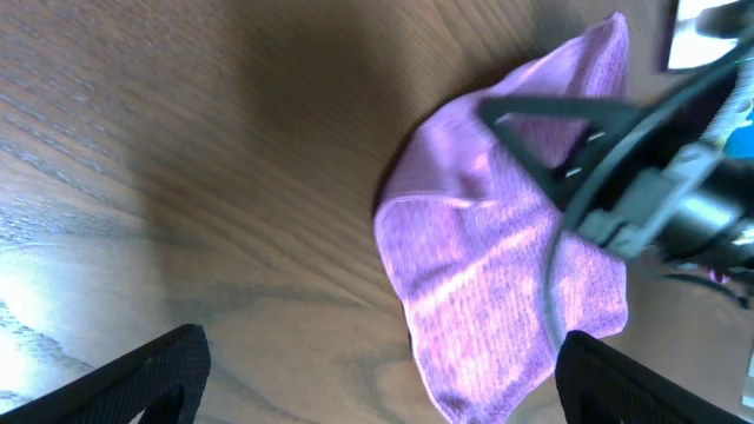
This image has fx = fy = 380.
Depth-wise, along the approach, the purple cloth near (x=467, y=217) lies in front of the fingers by 17.0cm.
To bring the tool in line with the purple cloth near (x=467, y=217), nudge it right.
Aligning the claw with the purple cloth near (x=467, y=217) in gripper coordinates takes 6.1cm right and 5.0cm down.
